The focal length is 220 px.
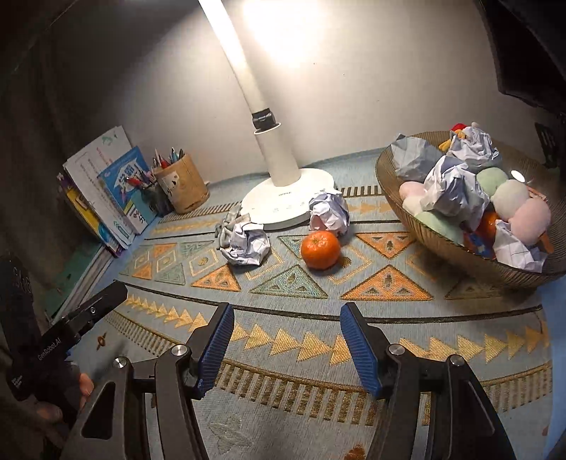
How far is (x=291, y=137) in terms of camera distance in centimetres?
36.5

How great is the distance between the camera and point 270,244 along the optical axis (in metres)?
0.28

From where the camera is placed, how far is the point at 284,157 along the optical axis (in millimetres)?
324

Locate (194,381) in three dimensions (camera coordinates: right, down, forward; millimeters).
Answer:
(-33, 48, 64)

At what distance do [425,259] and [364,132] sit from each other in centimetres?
24.8

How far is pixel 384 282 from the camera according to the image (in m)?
0.19

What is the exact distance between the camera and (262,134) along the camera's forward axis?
0.29m

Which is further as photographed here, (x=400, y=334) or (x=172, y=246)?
(x=172, y=246)

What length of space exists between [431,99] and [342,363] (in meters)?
0.39

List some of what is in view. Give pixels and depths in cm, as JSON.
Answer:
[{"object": "gold ribbed bowl", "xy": [456, 255], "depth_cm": 11.5}]

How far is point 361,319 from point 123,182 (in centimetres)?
60.9

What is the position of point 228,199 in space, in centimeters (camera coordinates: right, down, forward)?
(-12.0, -10.8, 43.7)

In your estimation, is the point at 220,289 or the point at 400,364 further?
the point at 220,289

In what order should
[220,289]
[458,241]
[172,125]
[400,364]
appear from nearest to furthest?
[400,364] → [458,241] → [220,289] → [172,125]

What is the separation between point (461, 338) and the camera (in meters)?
0.12

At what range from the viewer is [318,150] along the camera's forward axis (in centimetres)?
37.0

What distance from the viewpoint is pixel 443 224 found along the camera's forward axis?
142 millimetres

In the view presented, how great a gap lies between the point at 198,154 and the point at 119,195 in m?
0.24
